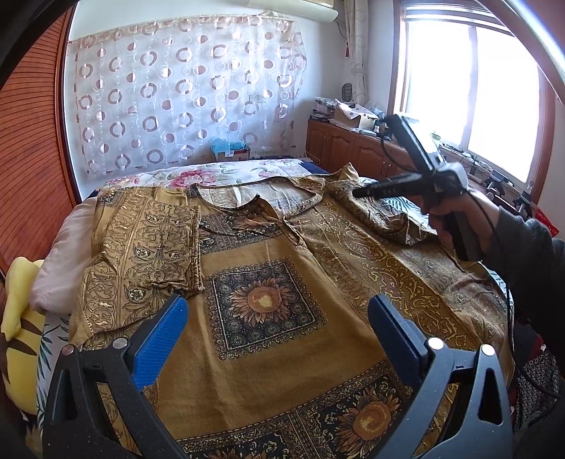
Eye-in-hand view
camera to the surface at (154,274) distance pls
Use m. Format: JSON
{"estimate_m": 0.196}
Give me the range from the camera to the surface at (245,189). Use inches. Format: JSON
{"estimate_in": 14.6}
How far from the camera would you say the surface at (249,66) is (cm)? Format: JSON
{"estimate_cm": 137.9}
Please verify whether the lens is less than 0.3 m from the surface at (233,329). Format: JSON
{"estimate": true}
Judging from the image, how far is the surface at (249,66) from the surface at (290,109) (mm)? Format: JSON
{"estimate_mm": 547}
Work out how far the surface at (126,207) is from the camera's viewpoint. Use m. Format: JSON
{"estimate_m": 0.233}
